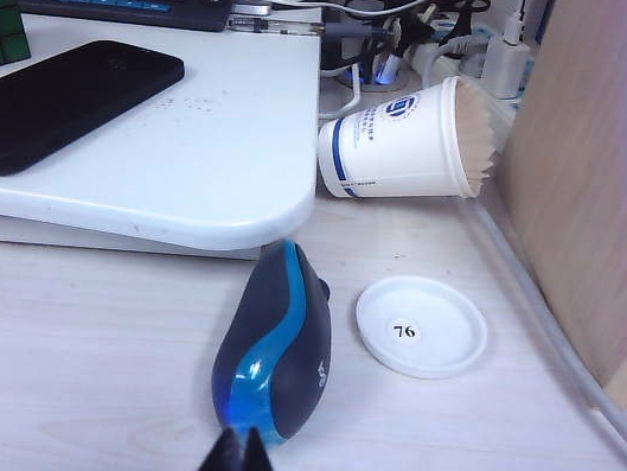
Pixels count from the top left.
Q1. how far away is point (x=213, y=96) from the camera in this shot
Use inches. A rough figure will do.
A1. 14 in

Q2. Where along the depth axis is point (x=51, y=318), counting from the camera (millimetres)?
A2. 279 mm

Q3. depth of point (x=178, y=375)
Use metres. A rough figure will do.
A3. 0.26 m

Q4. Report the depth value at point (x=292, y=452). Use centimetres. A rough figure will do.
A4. 24 cm

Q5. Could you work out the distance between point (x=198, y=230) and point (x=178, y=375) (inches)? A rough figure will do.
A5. 3 in

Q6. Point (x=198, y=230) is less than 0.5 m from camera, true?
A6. yes

